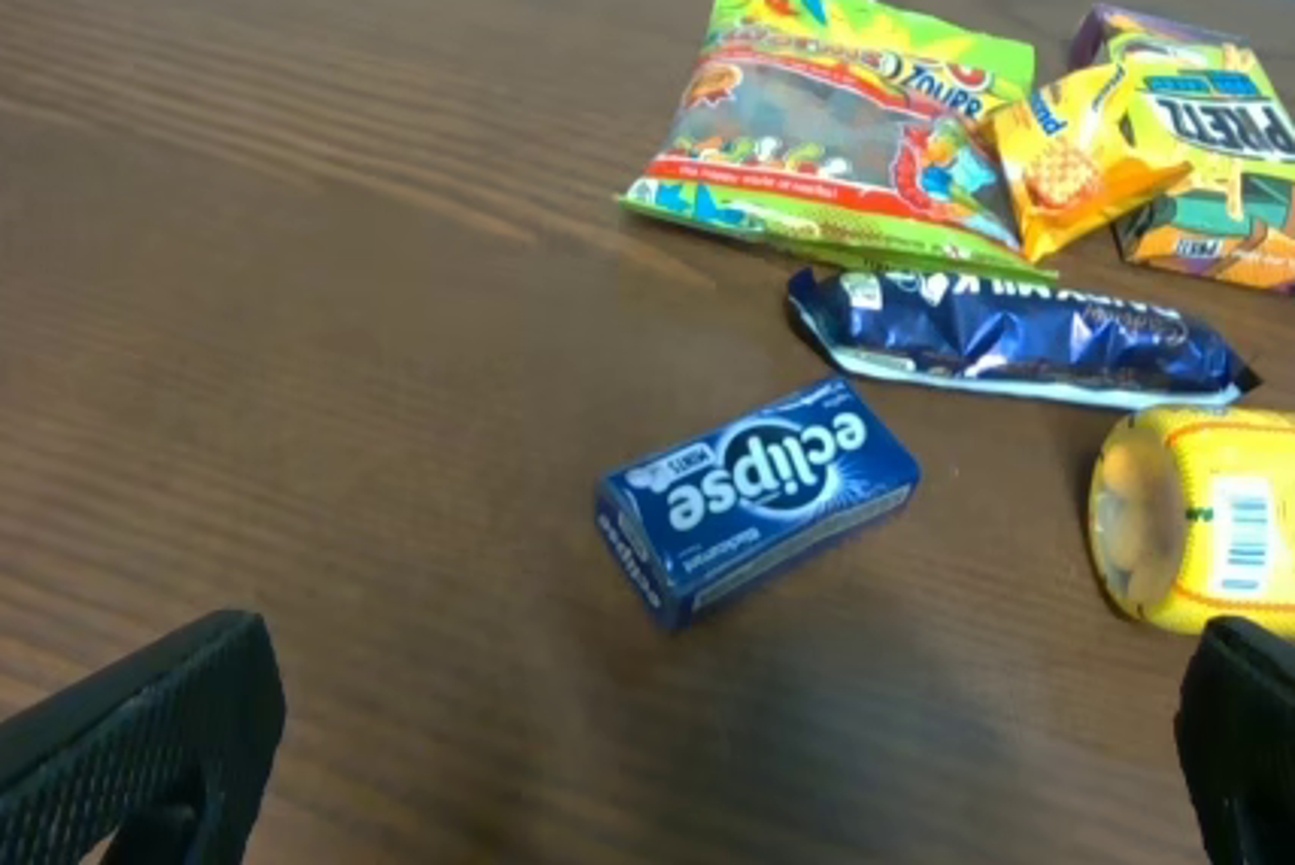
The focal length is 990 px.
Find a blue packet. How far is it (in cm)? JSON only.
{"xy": [962, 332], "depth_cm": 29.9}
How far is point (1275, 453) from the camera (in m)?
0.23
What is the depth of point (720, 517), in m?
0.24
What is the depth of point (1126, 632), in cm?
25.9
